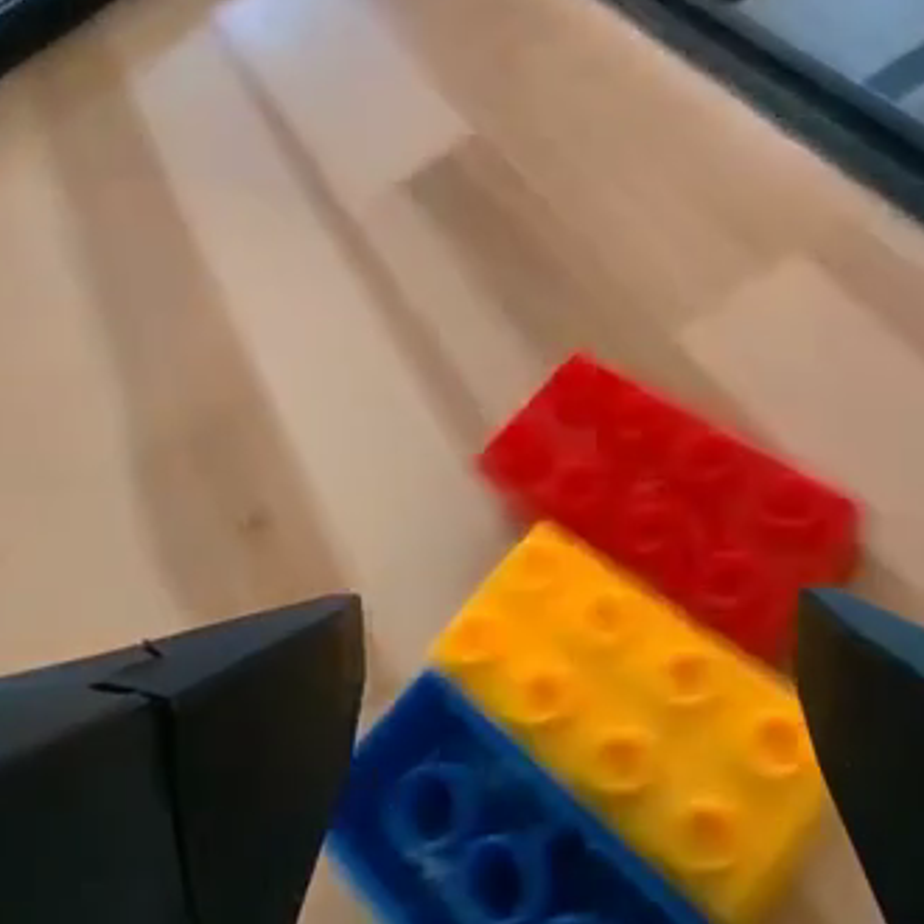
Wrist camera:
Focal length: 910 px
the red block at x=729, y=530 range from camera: 14 centimeters
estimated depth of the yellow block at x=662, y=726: 12 centimeters
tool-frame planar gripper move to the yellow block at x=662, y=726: 1 centimeter to the right, 2 centimeters down
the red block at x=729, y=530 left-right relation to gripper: Right
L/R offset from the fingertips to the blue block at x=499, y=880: 1 centimeter to the left
